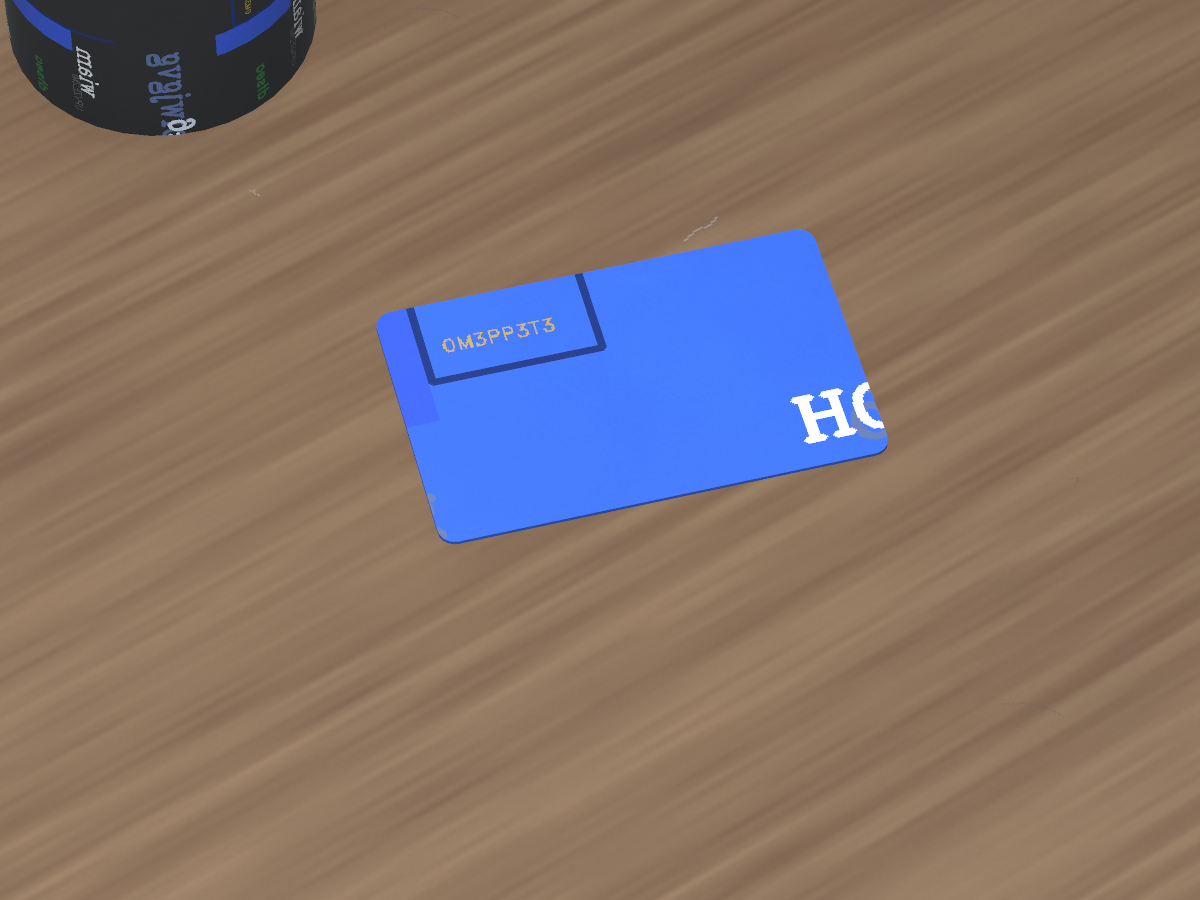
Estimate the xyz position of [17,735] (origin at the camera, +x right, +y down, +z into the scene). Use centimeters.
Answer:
(-10.4, 5.1, 89.8)

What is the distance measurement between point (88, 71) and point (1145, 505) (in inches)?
8.48

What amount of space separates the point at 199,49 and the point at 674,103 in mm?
96

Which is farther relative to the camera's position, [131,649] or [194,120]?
[194,120]

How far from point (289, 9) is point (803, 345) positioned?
11.7 centimetres

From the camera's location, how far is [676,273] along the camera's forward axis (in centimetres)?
95.9

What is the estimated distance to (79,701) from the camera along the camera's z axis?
2.961 ft

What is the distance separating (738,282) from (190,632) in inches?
5.04

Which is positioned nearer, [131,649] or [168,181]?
[131,649]

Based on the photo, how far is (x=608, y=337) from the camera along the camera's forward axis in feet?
3.117

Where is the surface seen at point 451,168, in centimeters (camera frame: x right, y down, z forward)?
(-2.9, -5.4, 97.4)

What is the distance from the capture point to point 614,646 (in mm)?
911

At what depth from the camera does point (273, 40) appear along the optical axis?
0.963 meters

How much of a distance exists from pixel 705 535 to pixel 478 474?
4.4 centimetres

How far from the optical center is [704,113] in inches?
38.70

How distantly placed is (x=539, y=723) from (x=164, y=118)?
14.8cm

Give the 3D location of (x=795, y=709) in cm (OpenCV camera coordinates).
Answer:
(3.5, 4.6, 90.4)

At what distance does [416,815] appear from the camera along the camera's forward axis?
0.890 meters

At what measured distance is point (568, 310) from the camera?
95.4 centimetres

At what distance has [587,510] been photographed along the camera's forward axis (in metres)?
0.927
